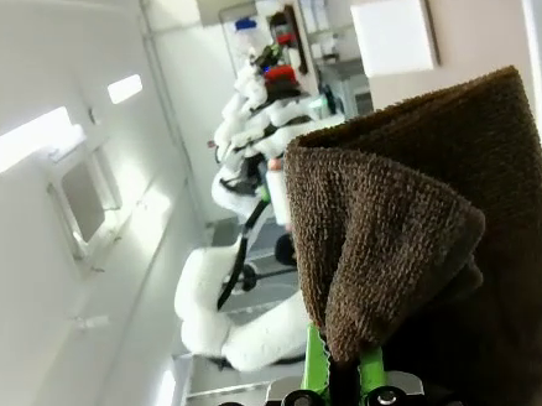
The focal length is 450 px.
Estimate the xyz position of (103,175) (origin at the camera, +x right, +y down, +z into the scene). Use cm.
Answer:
(-134.5, -23.0, 346.0)

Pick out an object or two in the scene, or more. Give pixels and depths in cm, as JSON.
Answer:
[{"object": "cloth", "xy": [422, 241], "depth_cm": 10.4}]

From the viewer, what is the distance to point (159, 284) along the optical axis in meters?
4.10

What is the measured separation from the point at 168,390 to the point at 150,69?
12.594ft

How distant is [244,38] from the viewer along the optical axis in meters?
5.73

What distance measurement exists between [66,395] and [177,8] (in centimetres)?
505.3

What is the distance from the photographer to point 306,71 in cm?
229.4

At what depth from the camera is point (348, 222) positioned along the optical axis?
11.4 centimetres

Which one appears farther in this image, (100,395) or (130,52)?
(130,52)

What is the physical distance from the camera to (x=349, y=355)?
11.6 cm

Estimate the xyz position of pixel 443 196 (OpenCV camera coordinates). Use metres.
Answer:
(0.041, -0.002, 0.101)

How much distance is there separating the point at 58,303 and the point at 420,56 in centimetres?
247.1

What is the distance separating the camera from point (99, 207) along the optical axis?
328.0 centimetres

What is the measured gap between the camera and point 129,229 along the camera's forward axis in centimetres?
374.8

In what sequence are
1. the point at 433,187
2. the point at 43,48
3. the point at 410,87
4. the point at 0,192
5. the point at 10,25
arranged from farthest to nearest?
the point at 43,48 > the point at 10,25 > the point at 0,192 > the point at 410,87 > the point at 433,187

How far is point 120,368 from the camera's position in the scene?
9.552ft

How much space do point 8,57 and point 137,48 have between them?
9.721ft

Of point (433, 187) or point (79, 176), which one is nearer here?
point (433, 187)
